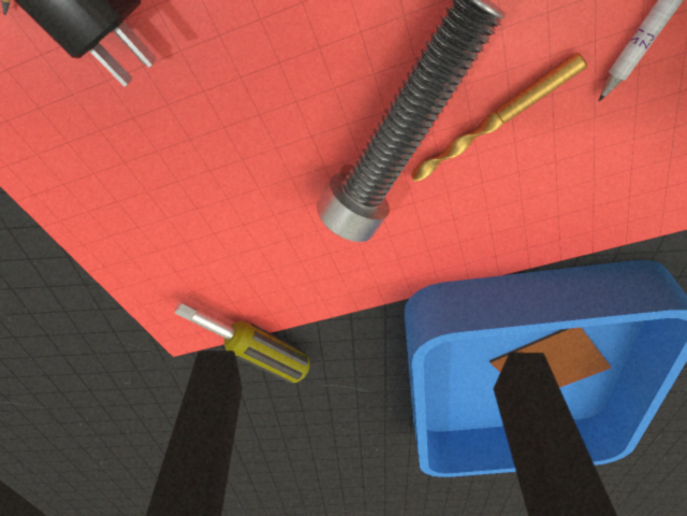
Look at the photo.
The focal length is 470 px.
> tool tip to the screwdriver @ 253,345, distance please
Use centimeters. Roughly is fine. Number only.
18
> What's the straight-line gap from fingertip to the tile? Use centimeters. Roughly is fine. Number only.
25
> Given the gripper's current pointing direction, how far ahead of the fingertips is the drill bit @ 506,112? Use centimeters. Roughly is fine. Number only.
12
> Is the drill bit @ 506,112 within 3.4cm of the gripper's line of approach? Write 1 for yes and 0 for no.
0
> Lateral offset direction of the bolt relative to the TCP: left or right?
right
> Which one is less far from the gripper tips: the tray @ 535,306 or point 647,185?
tray
